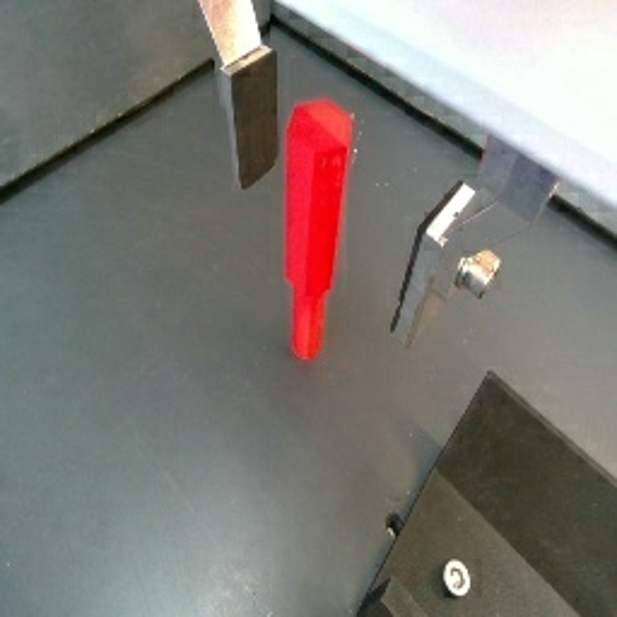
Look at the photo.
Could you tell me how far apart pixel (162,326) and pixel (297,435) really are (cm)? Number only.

8.6

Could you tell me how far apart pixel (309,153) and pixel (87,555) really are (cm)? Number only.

14.8

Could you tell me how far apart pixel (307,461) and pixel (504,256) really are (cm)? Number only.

15.9

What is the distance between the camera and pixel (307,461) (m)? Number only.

0.174

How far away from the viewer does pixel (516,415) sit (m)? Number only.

0.151

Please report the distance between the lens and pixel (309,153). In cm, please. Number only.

11.7

